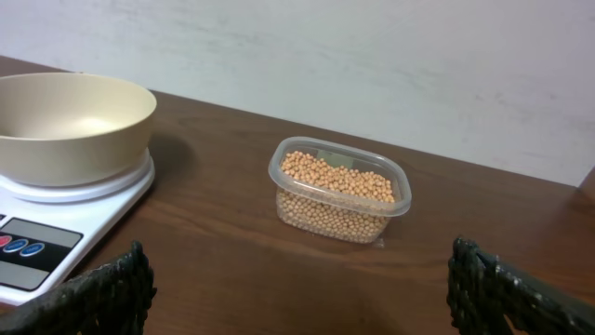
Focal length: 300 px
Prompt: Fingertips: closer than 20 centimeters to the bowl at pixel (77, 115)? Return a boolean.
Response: false

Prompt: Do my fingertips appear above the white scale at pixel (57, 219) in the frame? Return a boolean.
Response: false

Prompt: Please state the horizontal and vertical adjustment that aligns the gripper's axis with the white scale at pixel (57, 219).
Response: left by 21.8 centimeters; down by 8.7 centimeters

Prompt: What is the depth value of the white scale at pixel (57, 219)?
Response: 27.3 centimeters

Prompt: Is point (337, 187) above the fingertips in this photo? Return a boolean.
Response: true

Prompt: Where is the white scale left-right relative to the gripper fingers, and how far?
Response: left by 21.8 centimeters

